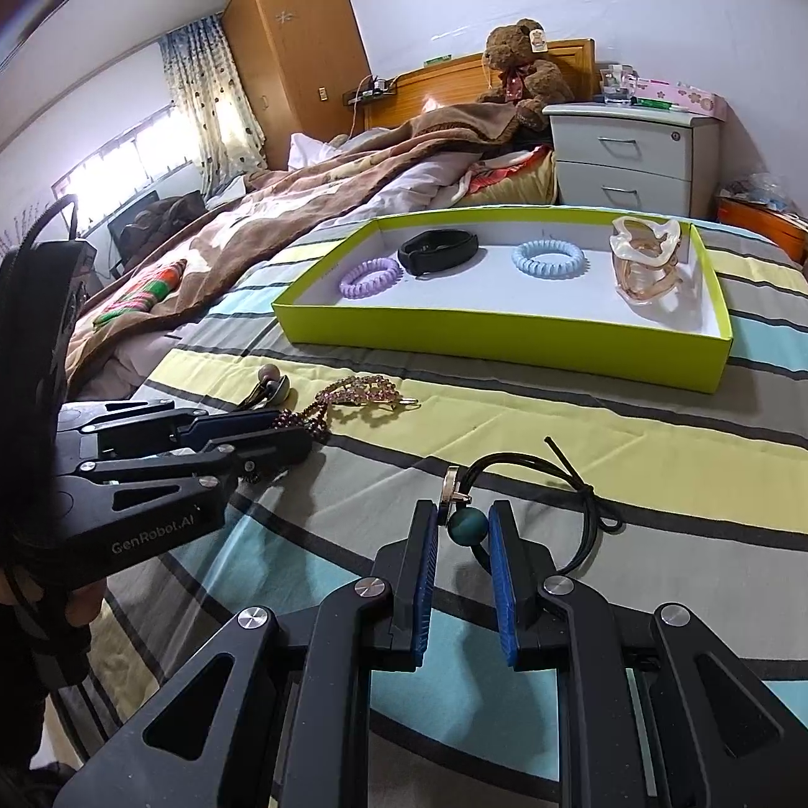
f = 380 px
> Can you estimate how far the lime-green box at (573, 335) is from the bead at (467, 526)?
10 cm
